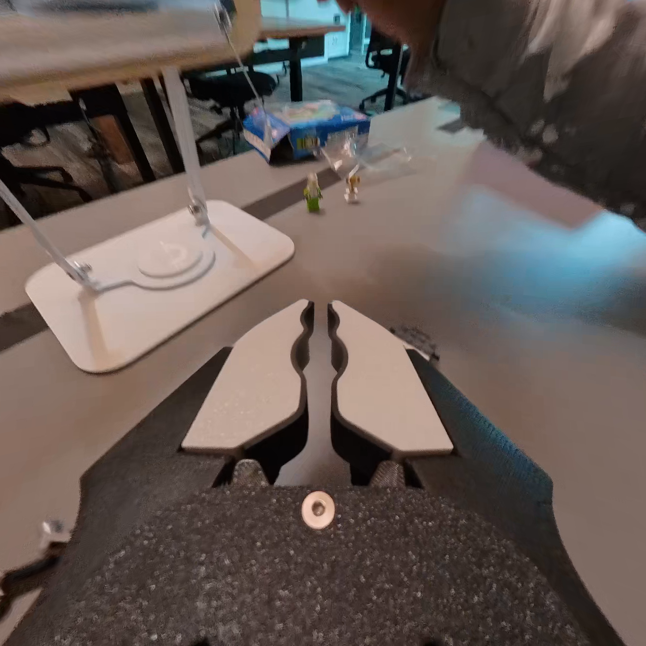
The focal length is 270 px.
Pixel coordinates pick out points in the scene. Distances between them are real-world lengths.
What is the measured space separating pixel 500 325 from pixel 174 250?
327 mm

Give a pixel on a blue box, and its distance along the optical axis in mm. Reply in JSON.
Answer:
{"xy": [307, 133], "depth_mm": 439}

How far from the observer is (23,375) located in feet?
0.670

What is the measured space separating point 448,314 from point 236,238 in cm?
24.2

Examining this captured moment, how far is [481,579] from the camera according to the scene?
0.041m

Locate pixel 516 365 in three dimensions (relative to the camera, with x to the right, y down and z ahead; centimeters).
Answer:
(15.6, 3.5, 21.9)

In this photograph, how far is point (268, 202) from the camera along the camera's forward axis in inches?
14.72

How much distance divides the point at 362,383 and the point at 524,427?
176 mm

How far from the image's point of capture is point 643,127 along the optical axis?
0.582ft

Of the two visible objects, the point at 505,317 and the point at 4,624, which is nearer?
the point at 4,624

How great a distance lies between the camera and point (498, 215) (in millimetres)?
364

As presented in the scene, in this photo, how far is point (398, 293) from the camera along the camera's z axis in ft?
0.880

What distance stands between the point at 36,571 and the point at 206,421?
162 millimetres

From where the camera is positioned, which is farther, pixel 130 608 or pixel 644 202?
pixel 644 202

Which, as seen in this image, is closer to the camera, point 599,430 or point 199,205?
point 599,430

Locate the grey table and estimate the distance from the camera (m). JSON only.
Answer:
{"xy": [349, 251], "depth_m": 0.308}

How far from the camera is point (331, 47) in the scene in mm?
4831

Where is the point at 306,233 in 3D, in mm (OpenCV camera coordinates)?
(-20, -109, 329)

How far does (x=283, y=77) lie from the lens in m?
3.637
